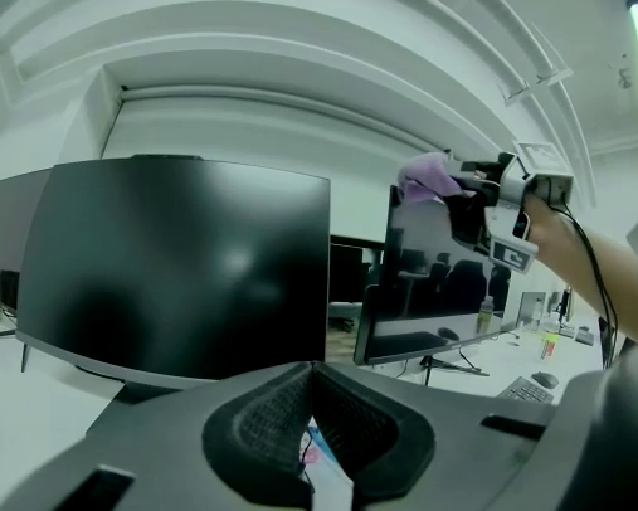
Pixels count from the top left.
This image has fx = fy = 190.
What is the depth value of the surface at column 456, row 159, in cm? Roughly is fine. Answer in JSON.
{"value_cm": 103}
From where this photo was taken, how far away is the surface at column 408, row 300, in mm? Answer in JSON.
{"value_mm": 383}
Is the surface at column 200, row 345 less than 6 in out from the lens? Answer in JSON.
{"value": false}
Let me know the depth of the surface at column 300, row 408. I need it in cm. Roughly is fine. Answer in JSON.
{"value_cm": 8}
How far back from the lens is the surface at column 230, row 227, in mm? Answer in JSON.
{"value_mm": 247}
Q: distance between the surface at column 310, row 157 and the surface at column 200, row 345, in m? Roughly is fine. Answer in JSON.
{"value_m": 0.78}
